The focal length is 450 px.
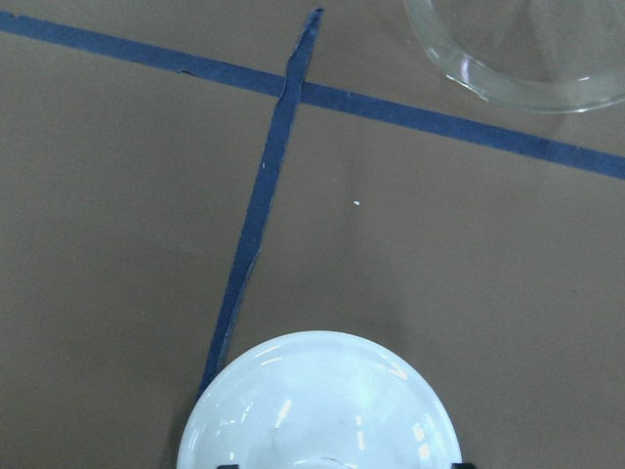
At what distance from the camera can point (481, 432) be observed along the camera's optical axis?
7.38 inches

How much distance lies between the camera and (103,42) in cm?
20.9

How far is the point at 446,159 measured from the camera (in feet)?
0.657

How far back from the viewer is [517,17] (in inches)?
8.13

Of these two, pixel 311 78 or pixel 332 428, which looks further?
pixel 311 78

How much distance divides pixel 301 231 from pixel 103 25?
0.134m

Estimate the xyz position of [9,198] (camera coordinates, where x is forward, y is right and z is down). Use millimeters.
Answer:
(202, -136, -17)

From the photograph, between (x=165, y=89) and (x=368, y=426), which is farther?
(x=165, y=89)

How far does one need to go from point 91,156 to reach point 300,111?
96mm

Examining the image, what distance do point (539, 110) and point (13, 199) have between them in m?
0.238

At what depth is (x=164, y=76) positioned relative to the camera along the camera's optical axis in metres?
0.207

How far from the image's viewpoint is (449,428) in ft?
0.582

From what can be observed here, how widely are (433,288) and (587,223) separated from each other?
7.3 cm

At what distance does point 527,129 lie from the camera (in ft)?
0.659

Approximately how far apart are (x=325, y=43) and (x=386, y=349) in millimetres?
138

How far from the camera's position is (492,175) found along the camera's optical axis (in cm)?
19.9

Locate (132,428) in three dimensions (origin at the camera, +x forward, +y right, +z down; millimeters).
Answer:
(190, -76, 81)

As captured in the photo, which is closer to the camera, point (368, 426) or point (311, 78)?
point (368, 426)

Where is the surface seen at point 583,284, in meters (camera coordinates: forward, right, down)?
(0.193, 0.116, 0.021)

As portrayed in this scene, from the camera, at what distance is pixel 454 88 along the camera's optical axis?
0.204 metres

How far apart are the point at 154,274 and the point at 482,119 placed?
160 millimetres
